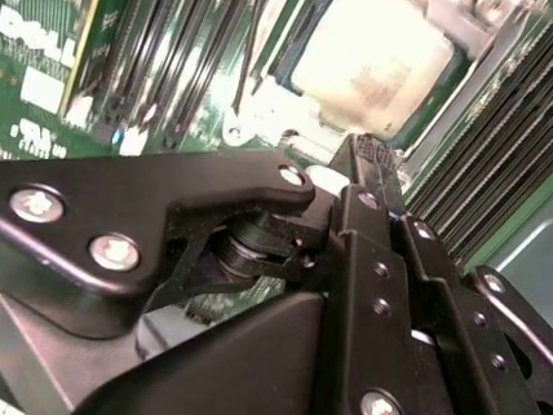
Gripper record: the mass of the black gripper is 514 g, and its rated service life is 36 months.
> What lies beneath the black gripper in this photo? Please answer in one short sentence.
A green circuit board with electronic components lies beneath it.
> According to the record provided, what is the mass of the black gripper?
514 g
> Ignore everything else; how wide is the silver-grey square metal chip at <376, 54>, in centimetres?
4.2 cm
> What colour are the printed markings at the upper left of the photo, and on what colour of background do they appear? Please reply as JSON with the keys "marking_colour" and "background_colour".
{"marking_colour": "white", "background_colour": "green"}
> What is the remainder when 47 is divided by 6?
The remainder is 5.
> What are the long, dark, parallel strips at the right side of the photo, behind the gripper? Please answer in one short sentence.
They appear to be slots for memory modules.
